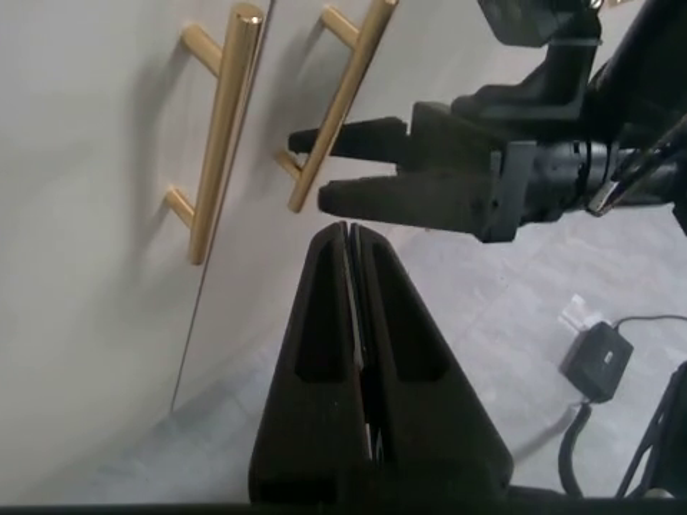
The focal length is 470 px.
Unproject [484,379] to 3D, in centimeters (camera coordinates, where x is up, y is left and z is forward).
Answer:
(-25.9, -29.6, 100.0)

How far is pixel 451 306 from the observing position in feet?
3.456

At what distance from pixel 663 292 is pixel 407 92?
1.441 metres

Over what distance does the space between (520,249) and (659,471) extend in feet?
2.785

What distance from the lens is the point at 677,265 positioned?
1.551 metres

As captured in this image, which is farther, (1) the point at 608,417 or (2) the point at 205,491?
(1) the point at 608,417

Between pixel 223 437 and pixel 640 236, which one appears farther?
pixel 640 236

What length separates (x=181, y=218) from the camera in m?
0.222

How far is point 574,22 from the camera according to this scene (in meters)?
0.213

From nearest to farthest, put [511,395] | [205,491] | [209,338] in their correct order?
[209,338] → [205,491] → [511,395]

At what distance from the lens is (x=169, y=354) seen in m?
0.420

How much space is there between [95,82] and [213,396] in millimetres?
704

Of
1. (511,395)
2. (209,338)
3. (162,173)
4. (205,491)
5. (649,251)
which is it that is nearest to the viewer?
(162,173)

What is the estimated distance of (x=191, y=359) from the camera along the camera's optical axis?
49.2 cm

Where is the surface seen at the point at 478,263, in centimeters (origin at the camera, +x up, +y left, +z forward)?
(-1.6, -32.7, 115.6)

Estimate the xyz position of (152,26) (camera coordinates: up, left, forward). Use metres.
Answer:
(0.067, 0.055, 0.131)

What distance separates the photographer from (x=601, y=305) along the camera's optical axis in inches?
50.65

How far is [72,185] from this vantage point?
0.517ft

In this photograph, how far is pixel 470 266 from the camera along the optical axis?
3.735 feet

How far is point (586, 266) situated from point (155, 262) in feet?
4.369

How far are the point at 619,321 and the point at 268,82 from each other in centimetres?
134.5

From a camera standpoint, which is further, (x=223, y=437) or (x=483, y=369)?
(x=483, y=369)
